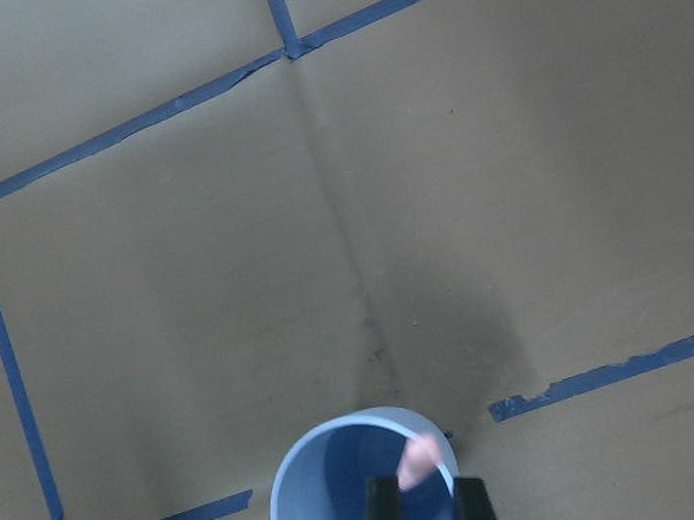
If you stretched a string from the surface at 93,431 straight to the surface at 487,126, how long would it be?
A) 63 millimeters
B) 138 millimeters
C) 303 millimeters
C) 303 millimeters
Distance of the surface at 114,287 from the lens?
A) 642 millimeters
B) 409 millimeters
B) 409 millimeters
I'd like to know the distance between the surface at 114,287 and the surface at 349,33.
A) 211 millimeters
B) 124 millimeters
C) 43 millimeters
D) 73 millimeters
A) 211 millimeters
